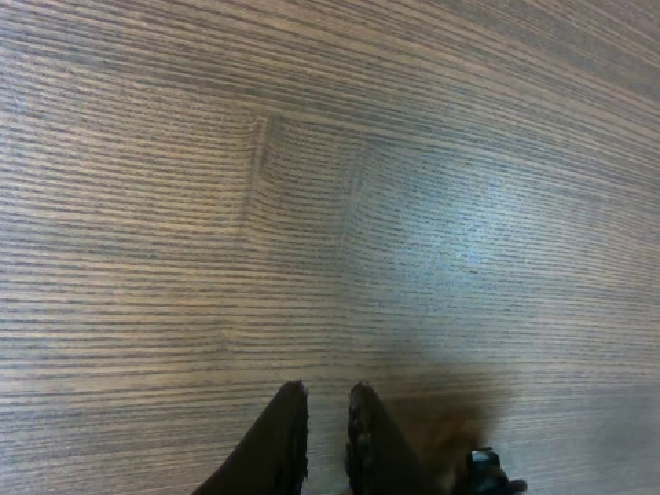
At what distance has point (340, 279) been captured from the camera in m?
0.166

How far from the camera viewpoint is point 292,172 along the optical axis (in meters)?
0.149

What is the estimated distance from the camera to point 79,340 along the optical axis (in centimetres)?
13.5

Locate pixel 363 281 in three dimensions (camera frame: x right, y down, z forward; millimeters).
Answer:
(13, 13, 171)

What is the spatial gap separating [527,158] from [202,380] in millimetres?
157

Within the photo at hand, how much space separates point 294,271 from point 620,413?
0.796 ft

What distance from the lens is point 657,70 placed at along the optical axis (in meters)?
0.207

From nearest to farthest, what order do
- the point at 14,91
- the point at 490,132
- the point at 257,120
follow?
1. the point at 14,91
2. the point at 257,120
3. the point at 490,132

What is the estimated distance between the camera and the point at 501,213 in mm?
190

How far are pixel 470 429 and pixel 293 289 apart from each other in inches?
4.97

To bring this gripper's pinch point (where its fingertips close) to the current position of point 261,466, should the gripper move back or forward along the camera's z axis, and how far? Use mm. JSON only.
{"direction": "back", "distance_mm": 34}

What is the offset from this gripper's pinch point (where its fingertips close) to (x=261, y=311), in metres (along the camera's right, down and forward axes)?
(-0.024, -0.012, 0.062)

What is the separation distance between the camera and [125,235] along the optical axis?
133 mm

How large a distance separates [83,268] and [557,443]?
0.851ft

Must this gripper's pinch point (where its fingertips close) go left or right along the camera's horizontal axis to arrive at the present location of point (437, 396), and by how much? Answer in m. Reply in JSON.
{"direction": "right", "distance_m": 0.049}

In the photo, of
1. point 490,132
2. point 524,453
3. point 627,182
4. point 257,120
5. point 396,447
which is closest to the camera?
point 396,447

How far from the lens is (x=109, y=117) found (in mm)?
123

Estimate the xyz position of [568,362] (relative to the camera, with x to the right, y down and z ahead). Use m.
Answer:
(0.128, 0.062, 0.237)

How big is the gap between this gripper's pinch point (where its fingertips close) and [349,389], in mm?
90

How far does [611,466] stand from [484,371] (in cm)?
15.4

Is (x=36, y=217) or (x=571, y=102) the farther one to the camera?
(x=571, y=102)

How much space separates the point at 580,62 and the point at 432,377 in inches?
5.90

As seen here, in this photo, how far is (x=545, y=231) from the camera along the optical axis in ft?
0.669

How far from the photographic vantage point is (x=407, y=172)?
0.167m

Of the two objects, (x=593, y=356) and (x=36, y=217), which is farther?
(x=593, y=356)

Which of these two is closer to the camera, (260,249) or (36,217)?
(36,217)

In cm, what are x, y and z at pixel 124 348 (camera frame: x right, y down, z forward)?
(-6.5, 3.2, 14.1)
